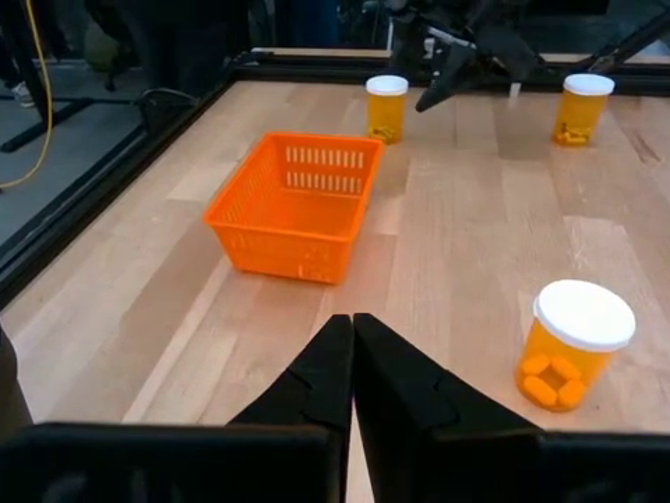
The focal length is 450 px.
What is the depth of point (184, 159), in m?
0.520
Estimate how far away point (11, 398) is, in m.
0.197
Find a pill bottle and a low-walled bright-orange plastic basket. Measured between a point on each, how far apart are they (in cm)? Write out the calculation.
Pill bottle: at (582, 323), depth ≈ 23.0 cm
Low-walled bright-orange plastic basket: at (285, 215), depth ≈ 42.3 cm
Difference in the image plane ≈ 17.3 cm
Depth difference = 42.3 - 23.0 = 19.3 cm
Total distance = √(difference in the image plane² + depth difference²) = √(17.3² + 19.3²) = 25.9 cm
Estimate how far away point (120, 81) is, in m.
3.201
